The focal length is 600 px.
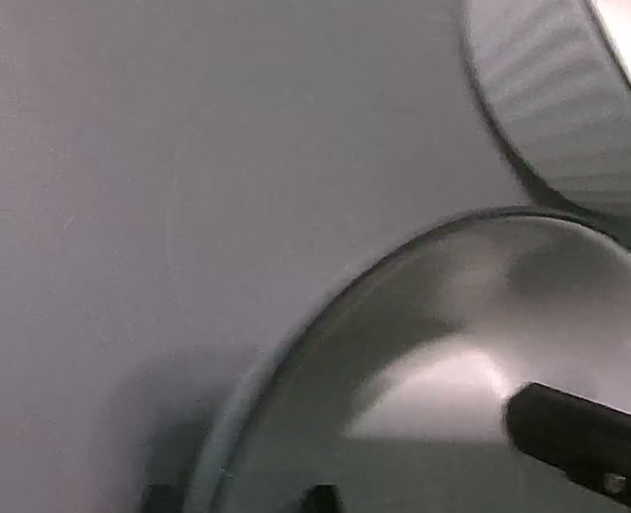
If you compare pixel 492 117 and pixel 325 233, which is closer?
pixel 325 233

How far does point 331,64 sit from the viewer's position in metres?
0.15

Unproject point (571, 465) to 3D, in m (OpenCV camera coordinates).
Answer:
(0.055, 0.041, 0.112)

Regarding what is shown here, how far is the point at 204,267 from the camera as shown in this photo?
13.2 centimetres

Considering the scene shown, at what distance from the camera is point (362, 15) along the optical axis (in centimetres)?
15.8

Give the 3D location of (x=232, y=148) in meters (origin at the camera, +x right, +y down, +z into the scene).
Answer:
(-0.019, -0.026, 0.138)

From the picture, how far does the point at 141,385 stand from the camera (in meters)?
0.12

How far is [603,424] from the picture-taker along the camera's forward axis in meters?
0.11

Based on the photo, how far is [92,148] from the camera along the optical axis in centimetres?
12.6

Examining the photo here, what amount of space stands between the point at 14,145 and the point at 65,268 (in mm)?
31

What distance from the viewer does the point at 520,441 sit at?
130 mm

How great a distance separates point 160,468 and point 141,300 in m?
0.04

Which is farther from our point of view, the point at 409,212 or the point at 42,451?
the point at 409,212

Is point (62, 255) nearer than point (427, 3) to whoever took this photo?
Yes

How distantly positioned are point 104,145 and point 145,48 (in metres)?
0.03

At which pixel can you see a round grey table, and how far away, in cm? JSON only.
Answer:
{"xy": [67, 103], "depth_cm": 12.5}

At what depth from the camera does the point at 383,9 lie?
16.1 cm

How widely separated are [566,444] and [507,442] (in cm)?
2.2
